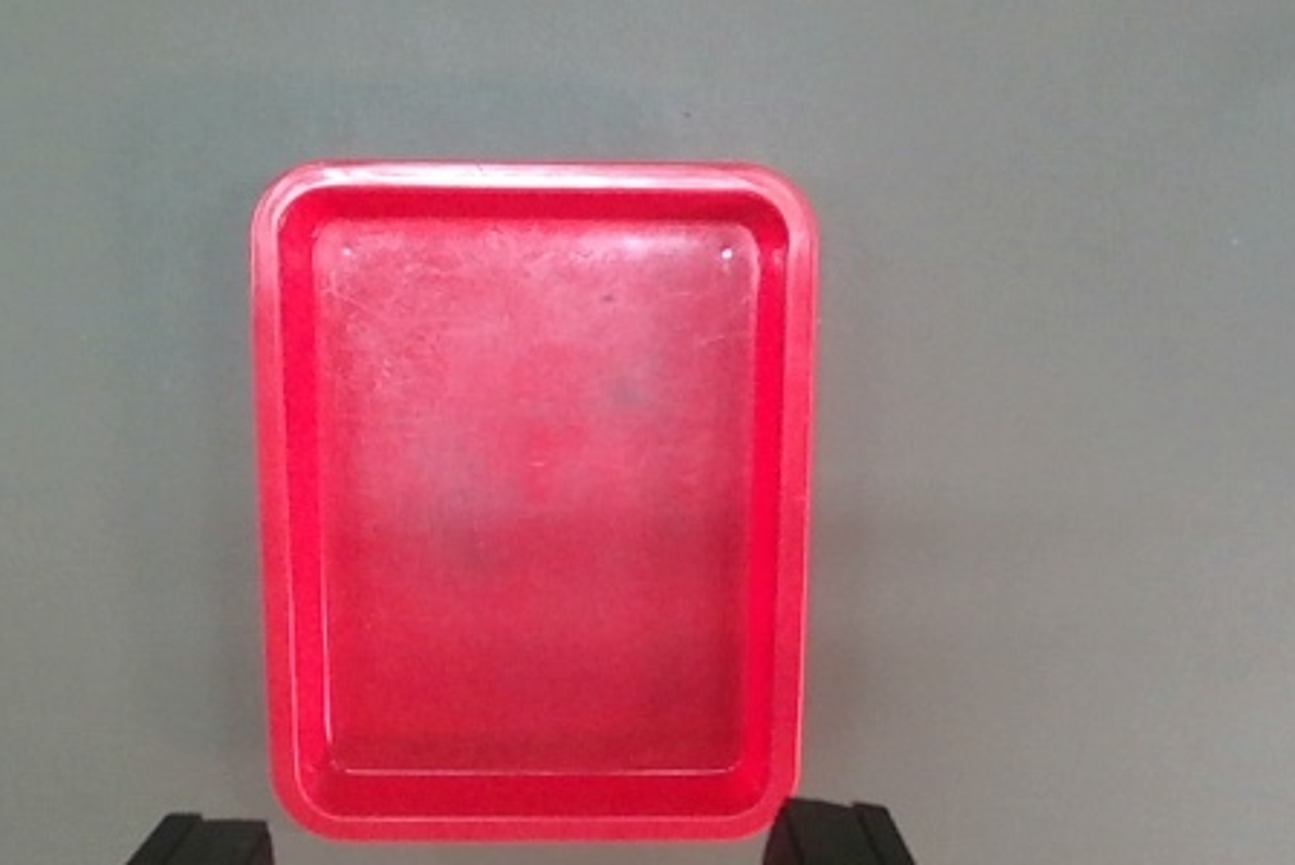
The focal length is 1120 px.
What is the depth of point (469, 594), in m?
0.576
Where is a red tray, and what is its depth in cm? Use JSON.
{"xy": [536, 371], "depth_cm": 56.0}
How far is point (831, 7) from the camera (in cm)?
53.7
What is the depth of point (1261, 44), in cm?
54.3
